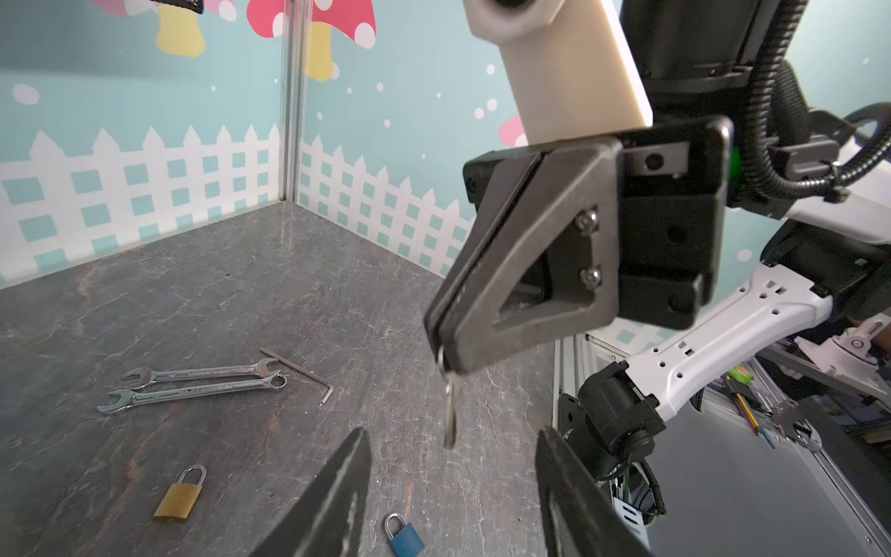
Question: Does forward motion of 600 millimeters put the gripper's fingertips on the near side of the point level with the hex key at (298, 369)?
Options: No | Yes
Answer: No

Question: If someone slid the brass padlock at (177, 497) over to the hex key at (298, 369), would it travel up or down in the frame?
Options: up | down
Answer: up

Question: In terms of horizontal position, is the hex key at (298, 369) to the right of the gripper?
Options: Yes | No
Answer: No

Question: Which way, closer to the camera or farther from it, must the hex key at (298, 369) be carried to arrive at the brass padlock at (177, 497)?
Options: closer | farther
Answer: closer

